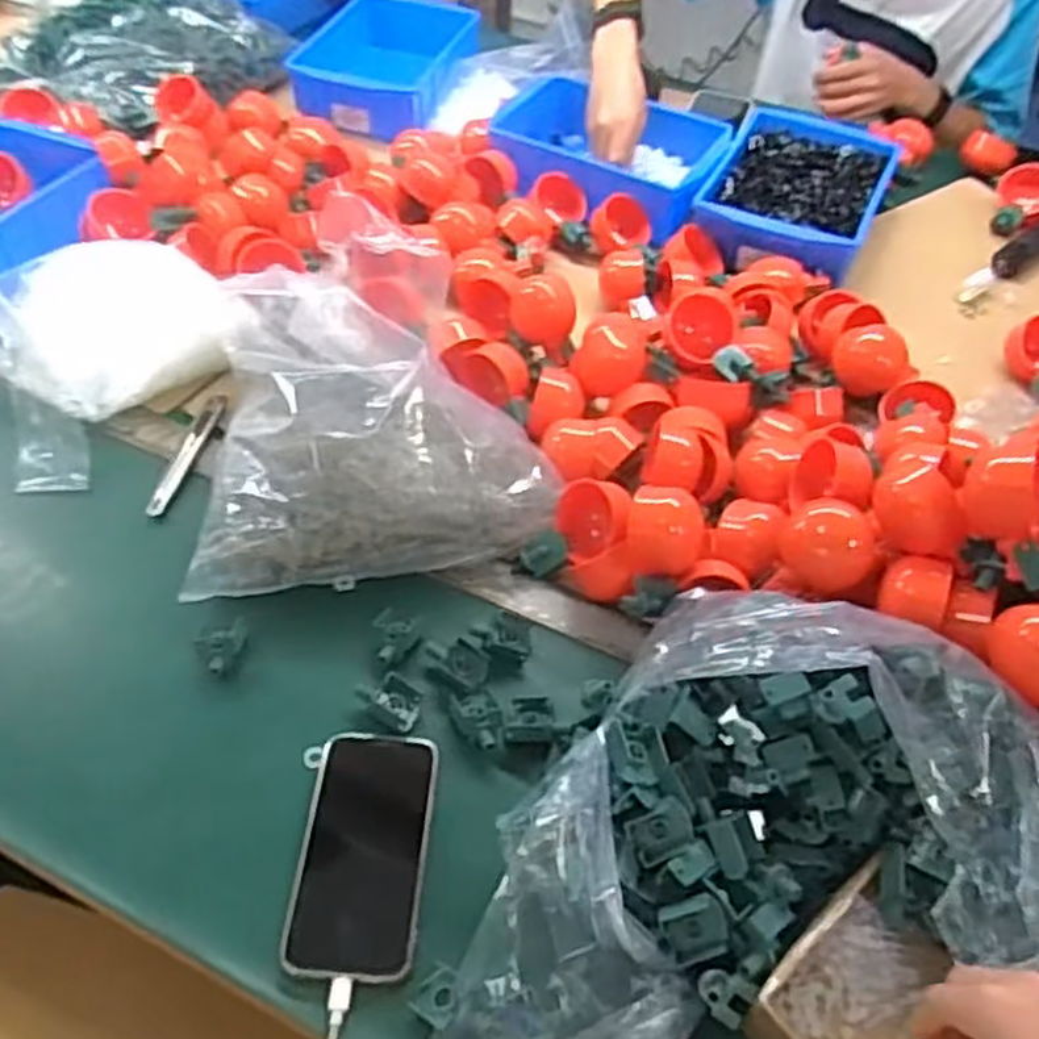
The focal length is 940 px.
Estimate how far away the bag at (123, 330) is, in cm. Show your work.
Opposite edges: (0, 315), (248, 315)
Actual size parallel to the image plane: about 22.3 cm
Size in pixels = 248 - 0 = 248 px
Distance = focal length * actual size / size in pixels = 940 * 22.3 / 248 = 84.5 cm
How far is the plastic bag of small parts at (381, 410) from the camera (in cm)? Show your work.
Opposite edges: (348, 194), (348, 588)
Actual size parallel to the image plane: about 31.8 cm
Size in pixels = 588 - 194 = 394 px
Distance = focal length * actual size / size in pixels = 940 * 31.8 / 394 = 75.9 cm
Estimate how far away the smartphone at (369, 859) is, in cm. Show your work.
Opposite edges: (380, 735), (345, 977)
Actual size parallel to the image plane: about 14.8 cm
Size in pixels = sqrt((380 - 345)^2 + (977 - 735)^2) = 245 px
Distance = focal length * actual size / size in pixels = 940 * 14.8 / 245 = 56.8 cm
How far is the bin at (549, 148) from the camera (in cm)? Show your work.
Opposite edges: (499, 108), (703, 185)
Actual size parallel to the image plane: about 25.0 cm
Size in pixels = sqrt((703 - 499)^2 + (185 - 108)^2) = 218 px
Distance = focal length * actual size / size in pixels = 940 * 25.0 / 218 = 107.8 cm
